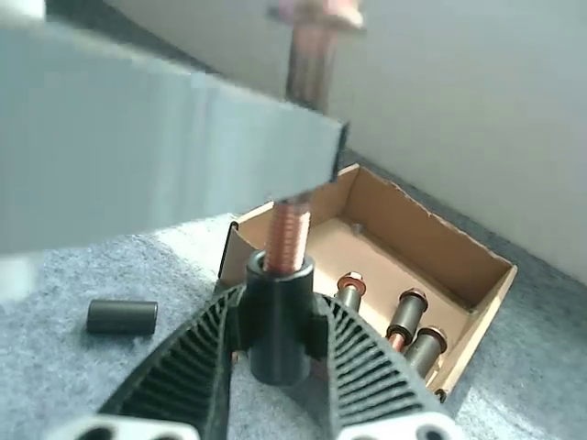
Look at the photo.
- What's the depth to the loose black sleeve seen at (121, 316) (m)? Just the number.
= 0.224
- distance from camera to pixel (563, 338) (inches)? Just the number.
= 13.4
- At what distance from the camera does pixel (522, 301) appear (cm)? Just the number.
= 36.5
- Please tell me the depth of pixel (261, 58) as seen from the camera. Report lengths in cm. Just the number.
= 52.8
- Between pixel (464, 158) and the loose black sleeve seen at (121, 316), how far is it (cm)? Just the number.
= 36.1
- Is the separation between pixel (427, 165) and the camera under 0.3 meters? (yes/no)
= no
